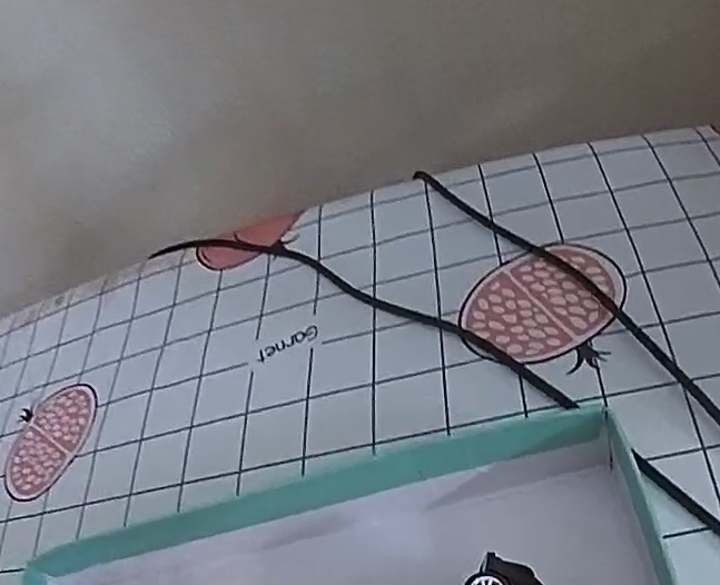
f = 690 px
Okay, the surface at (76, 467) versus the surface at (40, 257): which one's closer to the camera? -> The surface at (76, 467).
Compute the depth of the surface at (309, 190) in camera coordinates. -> 46.6 cm.
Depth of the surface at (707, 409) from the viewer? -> 20.7 cm.
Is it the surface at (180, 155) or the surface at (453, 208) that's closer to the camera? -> The surface at (453, 208).
